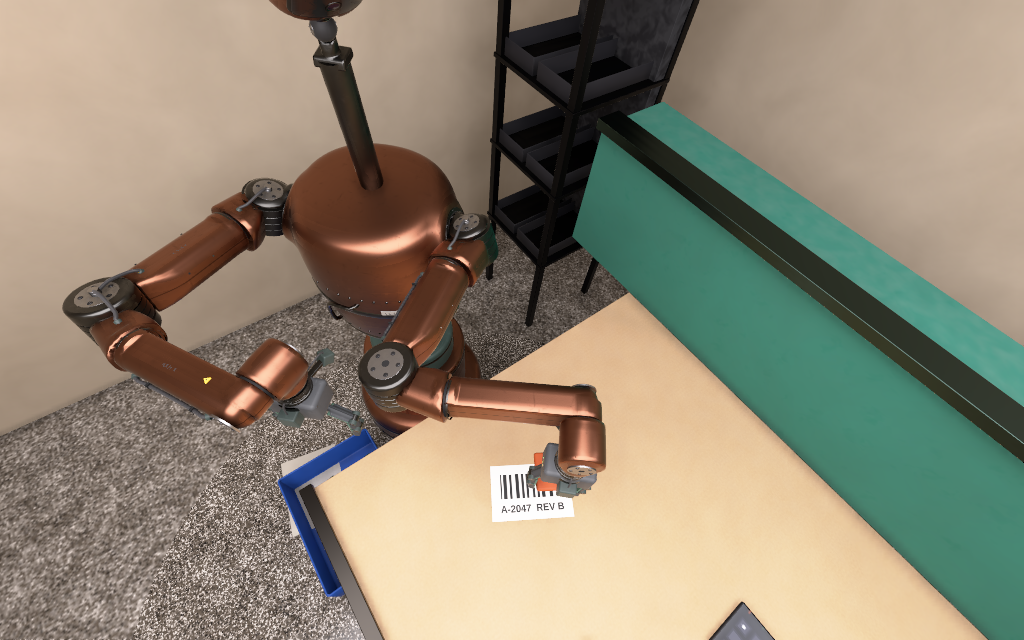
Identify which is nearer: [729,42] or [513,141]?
[513,141]

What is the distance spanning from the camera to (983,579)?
2.989 ft

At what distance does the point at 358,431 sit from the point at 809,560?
3.611ft

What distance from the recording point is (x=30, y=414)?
1.76 meters

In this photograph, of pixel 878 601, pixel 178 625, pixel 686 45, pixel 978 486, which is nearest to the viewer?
pixel 978 486

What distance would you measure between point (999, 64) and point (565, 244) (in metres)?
1.42

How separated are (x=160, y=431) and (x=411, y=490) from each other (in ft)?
4.84

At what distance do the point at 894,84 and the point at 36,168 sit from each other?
271.6 cm

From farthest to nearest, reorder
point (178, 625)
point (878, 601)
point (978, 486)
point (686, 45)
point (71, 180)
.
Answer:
point (686, 45), point (178, 625), point (71, 180), point (878, 601), point (978, 486)

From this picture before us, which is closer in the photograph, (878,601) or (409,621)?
(409,621)

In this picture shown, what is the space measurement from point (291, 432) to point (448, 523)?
1.18 metres

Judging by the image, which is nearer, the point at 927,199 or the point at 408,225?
the point at 408,225

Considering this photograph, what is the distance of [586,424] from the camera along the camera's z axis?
673mm

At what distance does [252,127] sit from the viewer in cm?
149.0

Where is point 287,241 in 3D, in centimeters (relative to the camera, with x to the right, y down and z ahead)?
(-101.0, -35.3, 191.0)

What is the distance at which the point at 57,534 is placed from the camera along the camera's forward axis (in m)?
1.58

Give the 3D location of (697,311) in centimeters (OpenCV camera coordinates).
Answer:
(53.4, -2.4, 122.2)

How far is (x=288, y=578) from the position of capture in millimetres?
1567

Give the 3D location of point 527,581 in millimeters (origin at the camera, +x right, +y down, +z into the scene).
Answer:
(35, 588, 955)

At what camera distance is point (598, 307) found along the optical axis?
2357mm

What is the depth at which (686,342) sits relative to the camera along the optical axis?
1.32 m

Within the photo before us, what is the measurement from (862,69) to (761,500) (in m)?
1.53

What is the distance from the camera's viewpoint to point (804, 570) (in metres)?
1.01
